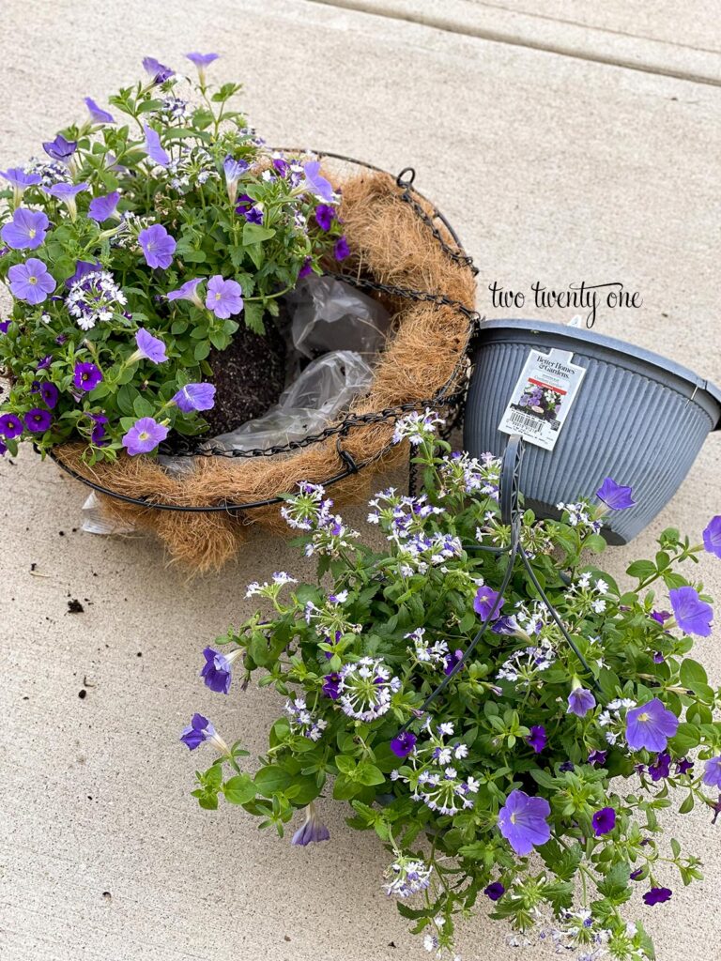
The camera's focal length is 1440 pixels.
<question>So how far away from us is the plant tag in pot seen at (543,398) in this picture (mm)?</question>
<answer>Around 1475 millimetres.</answer>
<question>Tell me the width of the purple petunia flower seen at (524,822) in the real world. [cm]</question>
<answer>It's about 5.4 centimetres across.</answer>
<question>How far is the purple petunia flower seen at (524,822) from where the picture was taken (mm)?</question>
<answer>1237 millimetres from the camera.</answer>
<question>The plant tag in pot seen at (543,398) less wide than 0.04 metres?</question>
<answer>nope</answer>
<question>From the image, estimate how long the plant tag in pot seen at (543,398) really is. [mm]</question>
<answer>About 99 millimetres.</answer>
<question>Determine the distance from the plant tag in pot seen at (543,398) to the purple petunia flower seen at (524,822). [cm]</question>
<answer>The distance is about 44.8 centimetres.</answer>
